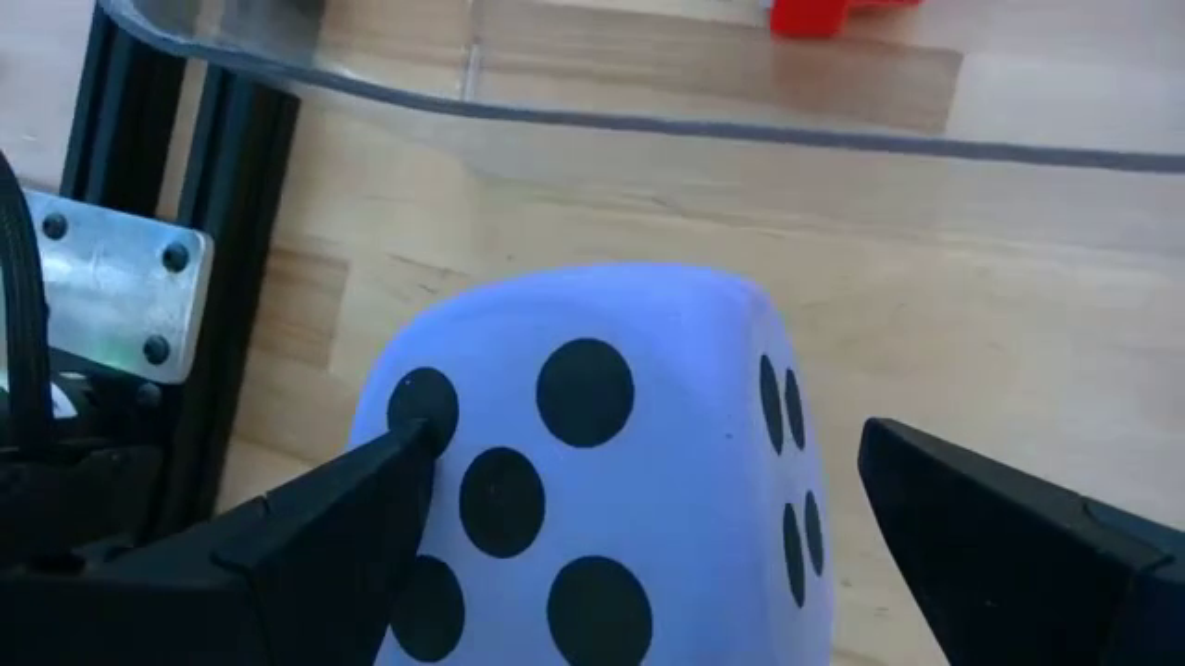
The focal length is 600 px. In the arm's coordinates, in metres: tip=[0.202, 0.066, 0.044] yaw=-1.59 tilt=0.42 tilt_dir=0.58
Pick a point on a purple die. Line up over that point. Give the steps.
Purple die: at (593, 483)
Spot straight below the gripper: (652, 443)
Error right in the picture ≈ -0.006 m
Error up in the picture ≈ -0.002 m
Picture right, in the arm's axes = (cos(yaw), sin(yaw)) = (cos(-1.59), sin(-1.59)) = (-0.019, -1.000)
Picture up, in the arm's axes = (-sin(yaw), cos(yaw)) = (1.000, -0.019)
Move = error right * picture right + error up * picture up = -0.006 * (-0.019, -1.000) + (-0.002) * (1.000, -0.019) = (-0.002, 0.006) m
New position = tip + move = (0.202, 0.066) + (-0.002, 0.006) = (0.200, 0.072) m
Length of the move = sqrt((-0.002)^2 + 0.006^2) = 0.006 m
Lined up before moving (within 0.02 m)? 0.006 < 0.02, so yes
